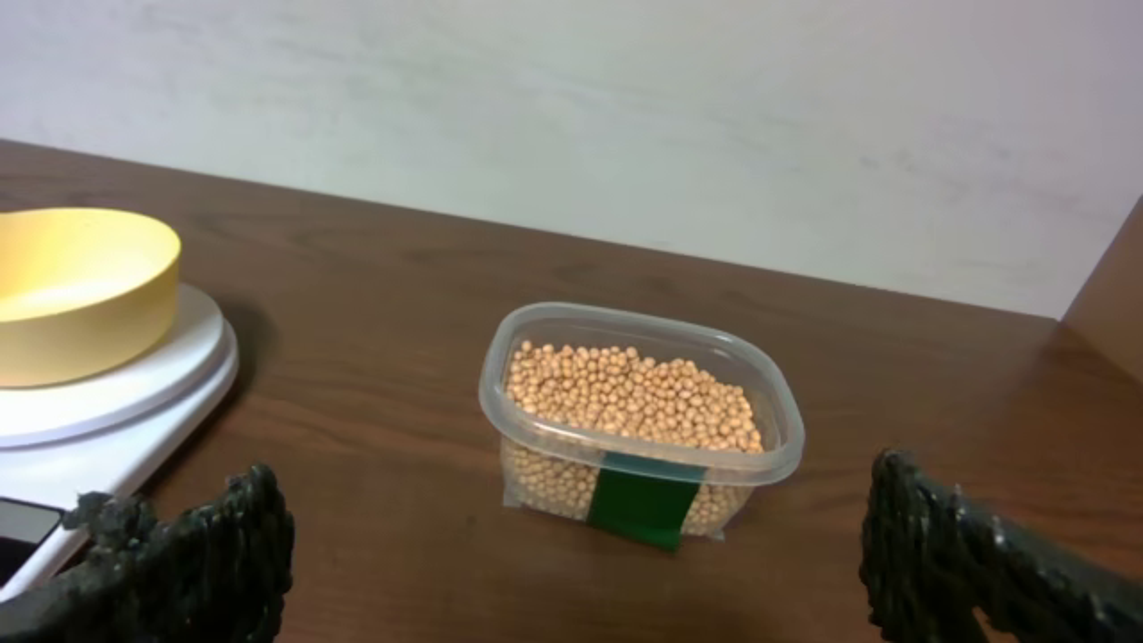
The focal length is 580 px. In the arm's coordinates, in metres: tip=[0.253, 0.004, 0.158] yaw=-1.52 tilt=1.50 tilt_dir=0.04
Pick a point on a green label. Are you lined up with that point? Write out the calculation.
Green label: pixel (645, 501)
Going straight down, the gripper lands: below the image
Offset right in the image: about 0.056 m
Offset up in the image: about 0.134 m
Image right, in the arm's axes = (cos(yaw), sin(yaw)) = (cos(-1.52), sin(-1.52)) = (0.051, -0.999)
Image up, in the arm's axes = (-sin(yaw), cos(yaw)) = (0.999, 0.051)
Move = offset right * image right + offset up * image up = 0.056 * (0.051, -0.999) + 0.134 * (0.999, 0.051) = (0.137, -0.049) m
New position = tip + move = (0.253, 0.004) + (0.137, -0.049) = (0.390, -0.045) m
Distance to move = sqrt(0.137^2 + (-0.049)^2) = 0.145 m
Lined up (within 0.02 m)? 0.145 >= 0.02, so no
